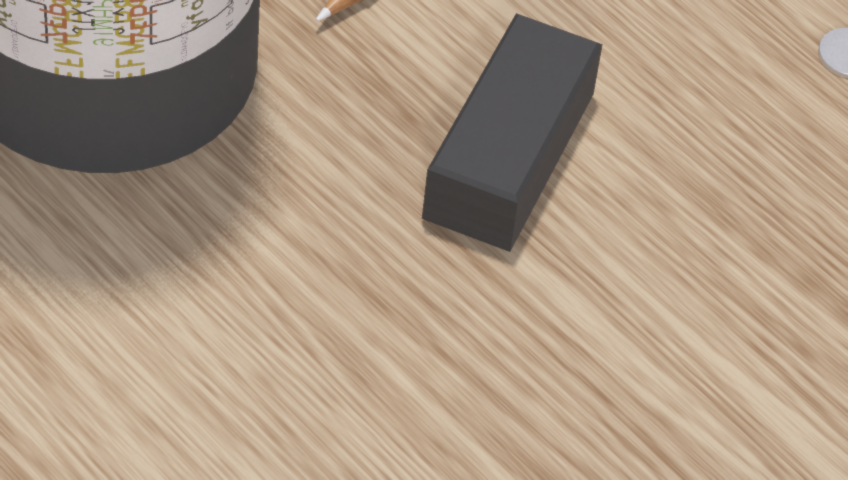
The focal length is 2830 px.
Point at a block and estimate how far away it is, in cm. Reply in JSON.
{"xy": [511, 132], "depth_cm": 78.1}
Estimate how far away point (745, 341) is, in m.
0.77
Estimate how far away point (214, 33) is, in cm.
76.8
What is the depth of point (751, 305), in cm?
78.0
